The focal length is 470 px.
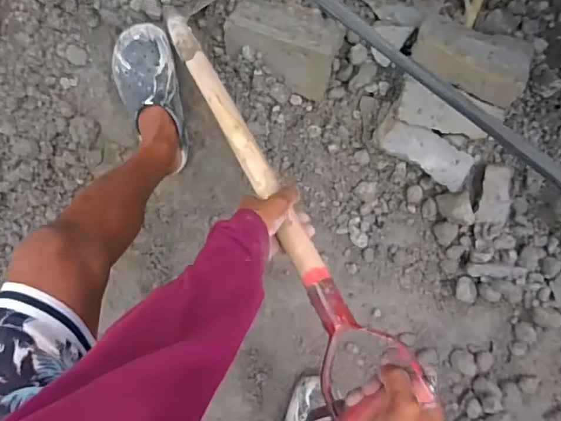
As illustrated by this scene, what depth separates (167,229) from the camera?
1.010 metres

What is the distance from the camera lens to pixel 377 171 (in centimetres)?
95.1

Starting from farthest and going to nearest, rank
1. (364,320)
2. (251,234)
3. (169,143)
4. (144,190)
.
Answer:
1. (364,320)
2. (169,143)
3. (144,190)
4. (251,234)

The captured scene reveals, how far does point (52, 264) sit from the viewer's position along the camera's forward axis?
45.5 cm

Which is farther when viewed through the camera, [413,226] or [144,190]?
[413,226]

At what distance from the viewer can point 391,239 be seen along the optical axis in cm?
100.9

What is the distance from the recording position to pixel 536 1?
2.906 ft

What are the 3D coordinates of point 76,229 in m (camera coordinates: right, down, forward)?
(-0.224, 0.021, 0.521)

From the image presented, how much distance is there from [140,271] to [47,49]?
475mm

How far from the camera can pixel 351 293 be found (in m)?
1.038

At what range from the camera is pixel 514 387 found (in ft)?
3.410

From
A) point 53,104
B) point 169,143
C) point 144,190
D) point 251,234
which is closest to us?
point 251,234

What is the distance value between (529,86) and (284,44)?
18.32 inches

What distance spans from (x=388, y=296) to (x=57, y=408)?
0.883 m

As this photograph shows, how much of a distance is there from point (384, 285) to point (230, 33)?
61.2 cm

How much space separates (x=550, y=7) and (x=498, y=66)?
215 millimetres

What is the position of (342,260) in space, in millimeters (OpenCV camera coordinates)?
(138, 112, 1022)

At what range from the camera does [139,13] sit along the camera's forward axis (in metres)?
0.900

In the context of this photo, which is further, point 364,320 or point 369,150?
point 364,320

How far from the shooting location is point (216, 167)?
0.987m

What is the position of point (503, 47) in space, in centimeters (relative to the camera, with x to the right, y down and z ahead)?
(39.4, -28.6, 82.2)

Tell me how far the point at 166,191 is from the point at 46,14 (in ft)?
1.283
